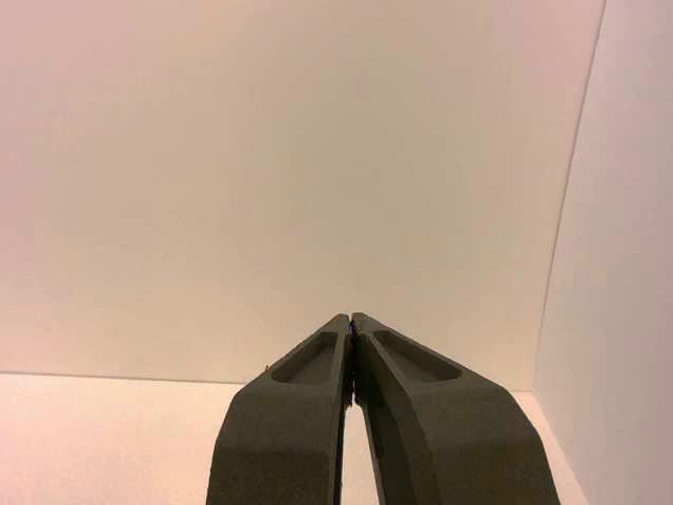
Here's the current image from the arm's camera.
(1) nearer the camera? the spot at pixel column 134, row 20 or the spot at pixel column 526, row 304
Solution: spot at pixel column 134, row 20
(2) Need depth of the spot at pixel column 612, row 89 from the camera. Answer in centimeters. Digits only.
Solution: 45.0
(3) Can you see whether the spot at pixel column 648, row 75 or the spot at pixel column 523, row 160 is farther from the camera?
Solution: spot at pixel column 523, row 160
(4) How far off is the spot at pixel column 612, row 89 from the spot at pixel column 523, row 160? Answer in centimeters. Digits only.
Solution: 10.6
